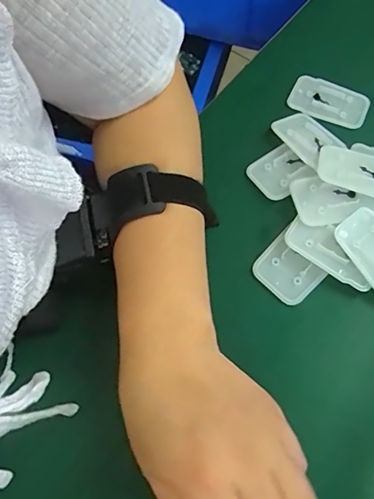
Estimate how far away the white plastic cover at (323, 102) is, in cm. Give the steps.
Opposite edges: (291, 89), (365, 117)
Real span ≈ 7.3 cm
Span in the image = sqrt((365 - 291)^2 + (117 - 89)^2) = 79 px
Focal length ≈ 460 px
Depth = focal length * real span / span in the image = 460 * 7.3 / 79 = 42.5 cm
